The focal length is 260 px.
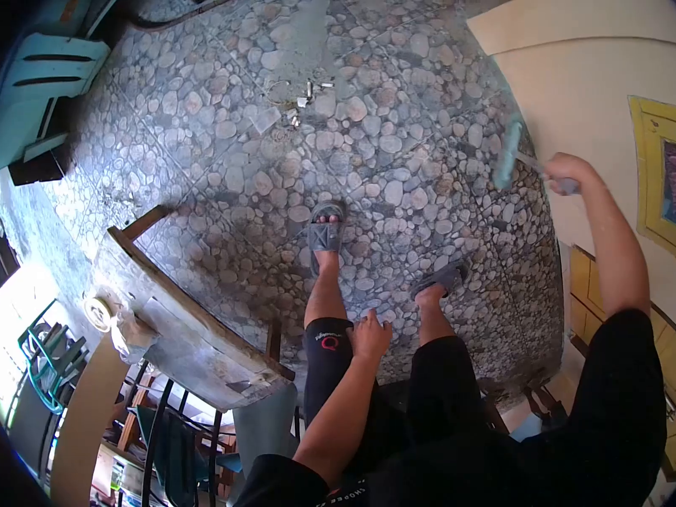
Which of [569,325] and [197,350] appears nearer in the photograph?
[197,350]

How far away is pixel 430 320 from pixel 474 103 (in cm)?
86.2

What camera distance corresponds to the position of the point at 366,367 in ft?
1.530

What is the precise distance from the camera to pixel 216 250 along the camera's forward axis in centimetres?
96.2

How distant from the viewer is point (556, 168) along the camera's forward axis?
0.303 meters

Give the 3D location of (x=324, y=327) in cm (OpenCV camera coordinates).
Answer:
(-3.1, 16.7, 57.1)

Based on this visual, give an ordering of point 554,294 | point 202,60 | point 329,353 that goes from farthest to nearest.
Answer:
point 554,294
point 202,60
point 329,353

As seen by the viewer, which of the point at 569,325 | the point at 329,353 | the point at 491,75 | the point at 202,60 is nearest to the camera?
the point at 329,353

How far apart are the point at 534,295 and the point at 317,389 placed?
5.147ft

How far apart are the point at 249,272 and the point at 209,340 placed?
1.138ft

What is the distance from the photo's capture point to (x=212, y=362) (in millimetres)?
798

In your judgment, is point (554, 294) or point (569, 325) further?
point (569, 325)

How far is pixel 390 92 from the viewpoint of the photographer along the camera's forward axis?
2.438 feet

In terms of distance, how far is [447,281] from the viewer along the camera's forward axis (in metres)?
1.055

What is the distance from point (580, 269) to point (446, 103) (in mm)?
1410

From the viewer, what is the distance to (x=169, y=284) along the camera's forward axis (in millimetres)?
648

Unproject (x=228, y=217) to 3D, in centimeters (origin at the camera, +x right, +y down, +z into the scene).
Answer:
(-41.1, -13.2, 90.5)

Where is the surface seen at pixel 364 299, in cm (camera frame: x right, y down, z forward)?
(11.4, 20.6, 114.0)

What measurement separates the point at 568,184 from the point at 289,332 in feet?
3.885

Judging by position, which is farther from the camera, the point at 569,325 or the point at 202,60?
the point at 569,325

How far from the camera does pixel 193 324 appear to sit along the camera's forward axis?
2.309 ft

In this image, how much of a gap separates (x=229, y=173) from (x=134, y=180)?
1.497 feet

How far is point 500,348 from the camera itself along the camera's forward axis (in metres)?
1.545
